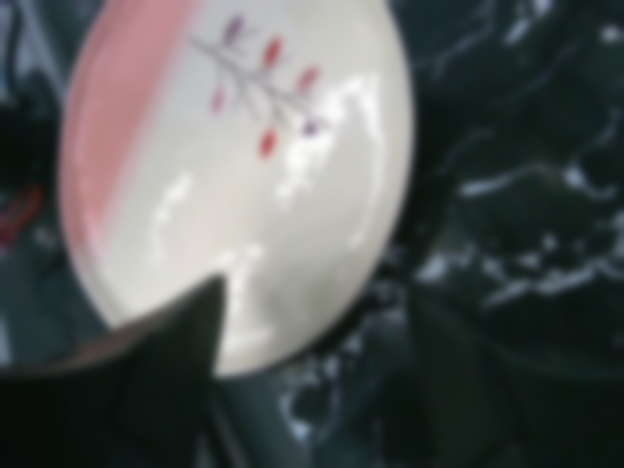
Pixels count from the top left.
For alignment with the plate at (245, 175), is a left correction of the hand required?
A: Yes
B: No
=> A
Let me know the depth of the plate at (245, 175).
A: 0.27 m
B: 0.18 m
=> B
